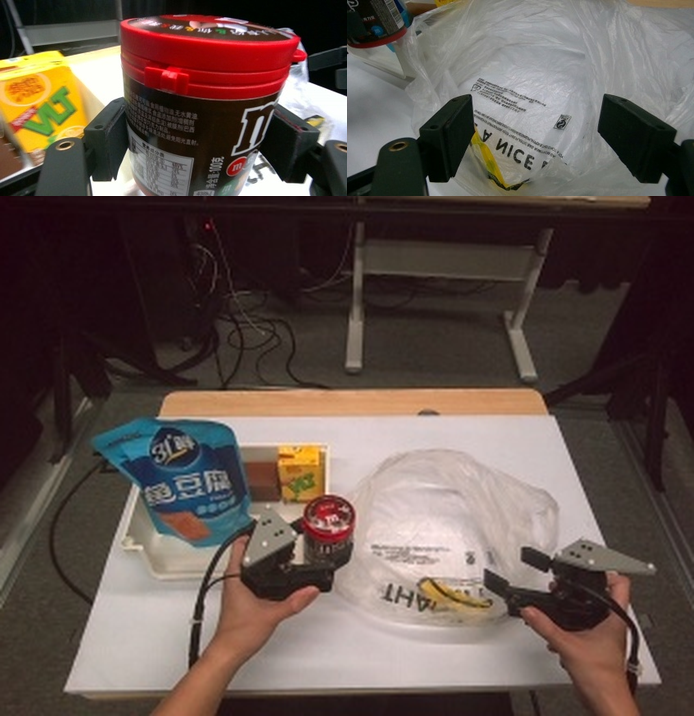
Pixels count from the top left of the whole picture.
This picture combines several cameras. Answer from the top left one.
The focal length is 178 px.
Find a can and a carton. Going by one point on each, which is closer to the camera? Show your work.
Can: pixel (196, 118), depth ~ 5.3 cm
Carton: pixel (39, 101), depth ~ 16.5 cm
Compare the depths: 5.3 < 16.5
Answer: can
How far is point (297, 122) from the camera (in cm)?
7.0
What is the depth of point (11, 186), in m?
0.06
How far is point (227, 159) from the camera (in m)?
0.06
